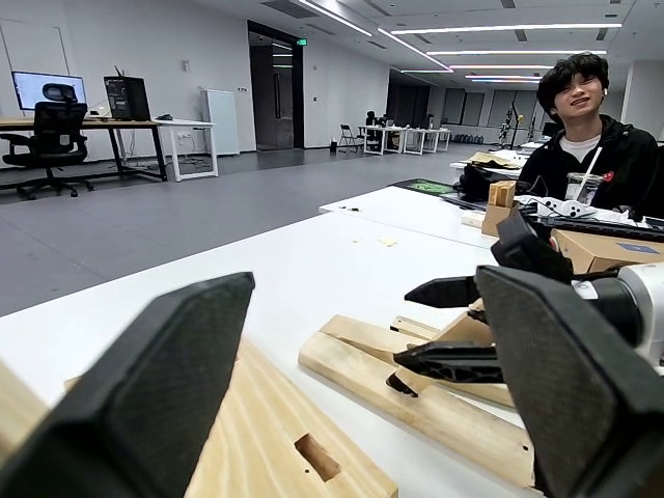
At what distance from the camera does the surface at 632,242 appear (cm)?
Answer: Roughly 63.1 centimeters from the viewpoint.
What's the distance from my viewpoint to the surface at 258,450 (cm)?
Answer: Around 20.9 centimeters.
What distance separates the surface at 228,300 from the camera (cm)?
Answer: That's 8.0 centimeters.
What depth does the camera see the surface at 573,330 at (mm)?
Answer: 58 millimeters from the camera.
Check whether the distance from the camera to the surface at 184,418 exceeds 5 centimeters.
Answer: Yes
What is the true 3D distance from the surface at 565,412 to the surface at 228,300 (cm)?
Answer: The distance is about 7.6 centimeters.
